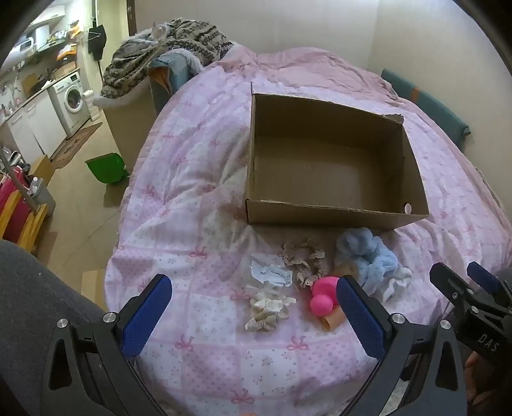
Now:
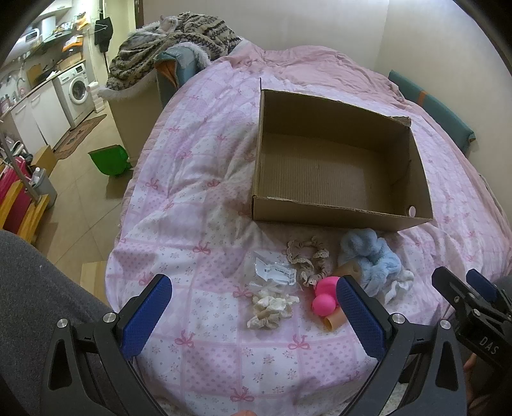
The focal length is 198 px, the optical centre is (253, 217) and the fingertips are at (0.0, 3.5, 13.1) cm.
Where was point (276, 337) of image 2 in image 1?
[275, 338]
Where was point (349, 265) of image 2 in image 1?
[345, 265]
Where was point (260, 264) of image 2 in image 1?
[255, 267]
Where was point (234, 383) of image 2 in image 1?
[234, 385]
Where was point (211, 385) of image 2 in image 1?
[212, 388]
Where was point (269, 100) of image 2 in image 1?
[260, 103]
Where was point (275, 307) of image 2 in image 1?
[272, 308]
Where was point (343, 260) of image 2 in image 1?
[339, 260]
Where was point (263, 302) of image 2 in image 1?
[260, 304]
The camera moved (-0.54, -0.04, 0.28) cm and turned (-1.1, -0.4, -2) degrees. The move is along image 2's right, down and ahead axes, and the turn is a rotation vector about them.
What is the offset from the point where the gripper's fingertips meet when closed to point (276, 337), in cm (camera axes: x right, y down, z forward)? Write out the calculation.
In image 1: (275, 338)
Lens distortion: too large to triangulate
Depth by eye ≈ 19.3 cm
Right of the camera ≈ 2.6 cm
Down from the camera ≈ 13.5 cm
From the fingertips = (right, down, depth) − fingertips = (2.6, 13.5, 19.3) − (0.0, 3.5, 13.1) = (2.6, 10.0, 6.2) cm
Would the fingertips close on that exact spot? no
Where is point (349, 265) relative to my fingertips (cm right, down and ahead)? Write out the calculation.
In image 1: (345, 265)
Lens distortion: too large to triangulate
Depth by eye ≈ 22.8 cm
Right of the camera ≈ 12.4 cm
Down from the camera ≈ 6.2 cm
From the fingertips = (right, down, depth) − fingertips = (12.4, 6.2, 22.8) − (0.0, 3.5, 13.1) = (12.4, 2.7, 9.7) cm
Would the fingertips close on that exact spot? no
